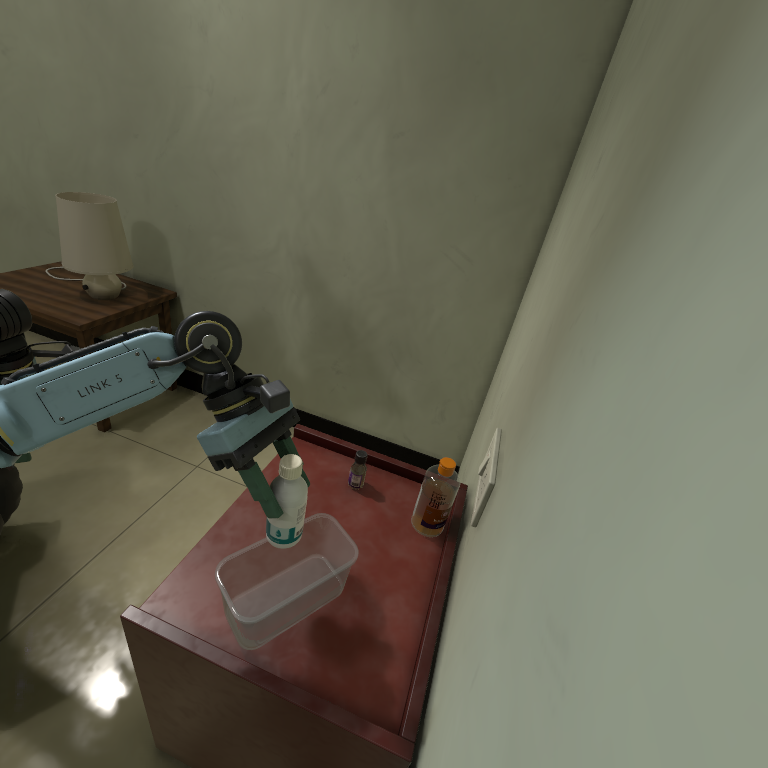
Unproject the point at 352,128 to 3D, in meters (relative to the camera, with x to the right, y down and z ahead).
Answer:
(-0.083, -0.670, 1.066)

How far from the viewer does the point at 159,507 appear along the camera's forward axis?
3.882 feet

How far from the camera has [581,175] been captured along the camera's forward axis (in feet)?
2.346

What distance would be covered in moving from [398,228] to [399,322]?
0.276 metres

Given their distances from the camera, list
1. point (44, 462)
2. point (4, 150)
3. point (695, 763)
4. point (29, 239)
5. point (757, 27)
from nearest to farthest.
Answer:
1. point (695, 763)
2. point (757, 27)
3. point (44, 462)
4. point (4, 150)
5. point (29, 239)

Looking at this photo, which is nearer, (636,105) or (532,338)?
(636,105)

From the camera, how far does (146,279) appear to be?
150.7cm

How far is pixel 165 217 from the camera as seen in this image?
136.3 cm

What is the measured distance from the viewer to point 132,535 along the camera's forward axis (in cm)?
109.5

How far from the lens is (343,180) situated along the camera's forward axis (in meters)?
1.132

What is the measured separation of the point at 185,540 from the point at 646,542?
120.9 cm

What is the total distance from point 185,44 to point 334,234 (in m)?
0.624

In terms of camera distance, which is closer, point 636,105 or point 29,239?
point 636,105

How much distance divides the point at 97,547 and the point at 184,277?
0.896 metres

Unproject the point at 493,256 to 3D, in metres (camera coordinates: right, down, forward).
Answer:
(0.296, -0.345, 1.099)

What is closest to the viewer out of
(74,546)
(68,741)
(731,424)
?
(731,424)

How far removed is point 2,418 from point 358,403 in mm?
1122

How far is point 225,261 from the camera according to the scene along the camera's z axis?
136.7 centimetres

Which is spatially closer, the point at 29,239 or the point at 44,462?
the point at 44,462

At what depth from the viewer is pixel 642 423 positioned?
7.37 inches

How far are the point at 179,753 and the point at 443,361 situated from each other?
3.509ft

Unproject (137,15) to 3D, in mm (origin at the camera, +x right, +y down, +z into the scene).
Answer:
(-671, -1002, 1106)

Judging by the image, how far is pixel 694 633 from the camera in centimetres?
11.5
